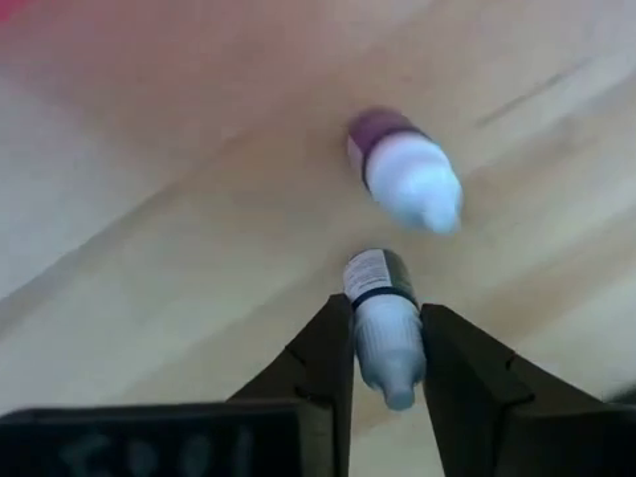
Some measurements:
### what depth is the spot at 440,378 at
A: 87 mm
B: 190 mm
C: 417 mm
D: 40 mm
A: 87 mm

### Not the pixel distance, the real one: how far is the spot at 379,351 from the spot at 39,138?
A: 972 mm
B: 203 mm
C: 93 mm
D: 445 mm
C: 93 mm

### How far is the spot at 269,68 from me, looking through this camera?
A: 107 mm
B: 418 mm
C: 211 mm
A: 107 mm

### Estimate how far from the lens the spot at 298,129 is.
A: 56 mm
B: 115 mm
B: 115 mm

### Looking at this photo, is the spot at 282,122 or the spot at 379,351 farther from where the picture was taken?
A: the spot at 379,351
B: the spot at 282,122
B: the spot at 282,122

### How far does the camera sit from the spot at 333,298?
A: 49 mm
B: 71 mm
C: 103 mm
D: 34 mm
C: 103 mm

### Tell me how far into the scene the spot at 39,138 sits, measured from the camera.
A: 192 mm
B: 350 mm
C: 106 mm
C: 106 mm

